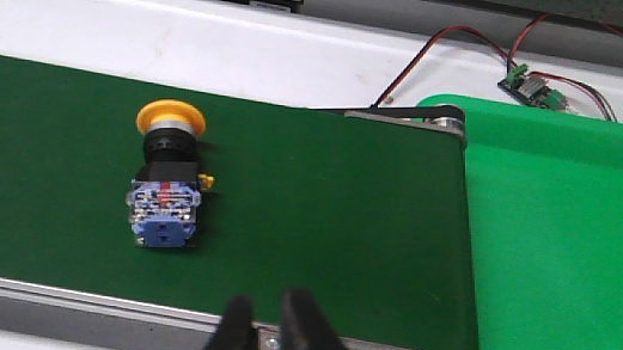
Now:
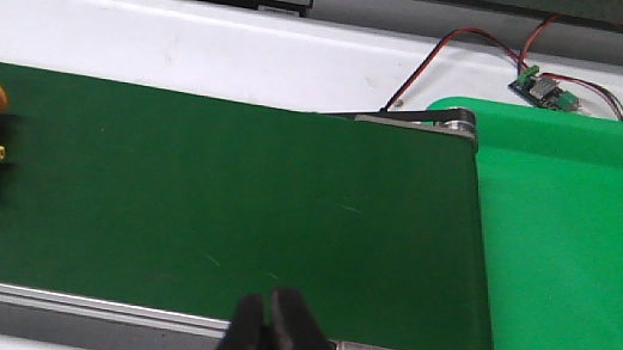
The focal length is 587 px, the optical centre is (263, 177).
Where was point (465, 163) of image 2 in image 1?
[454, 160]
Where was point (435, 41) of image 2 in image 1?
[425, 38]
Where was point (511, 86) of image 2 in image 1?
[500, 84]
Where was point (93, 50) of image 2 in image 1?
[83, 43]
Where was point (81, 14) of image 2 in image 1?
[71, 7]
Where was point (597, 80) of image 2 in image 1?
[585, 80]
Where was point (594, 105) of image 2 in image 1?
[582, 104]
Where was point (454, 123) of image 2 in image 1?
[443, 120]
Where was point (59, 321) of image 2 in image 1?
[46, 315]
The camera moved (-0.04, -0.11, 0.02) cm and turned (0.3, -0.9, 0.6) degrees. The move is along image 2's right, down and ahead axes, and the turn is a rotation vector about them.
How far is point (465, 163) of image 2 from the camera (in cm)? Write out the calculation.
Match in image 1: (454, 160)
Lens distortion: small
Without the rotation = (454, 160) rotated by (-0.3, 0.9, -0.6) degrees = (464, 161)
Disparity in y = 161 − 163 = -2 px, too small to triangulate
Estimated depth ≈ 35.9 cm
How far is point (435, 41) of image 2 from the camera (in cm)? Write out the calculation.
Match in image 1: (425, 38)
Lens distortion: small
Without the rotation = (425, 38) rotated by (-0.3, 0.9, -0.6) degrees = (433, 39)
Disparity in x = 433 − 435 = -2 px, too small to triangulate
Estimated depth ≈ 53.1 cm
